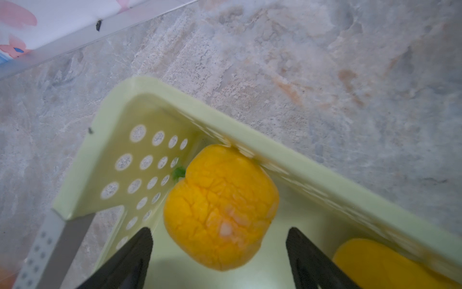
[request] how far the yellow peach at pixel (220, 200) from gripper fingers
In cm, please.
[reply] 3 centimetres
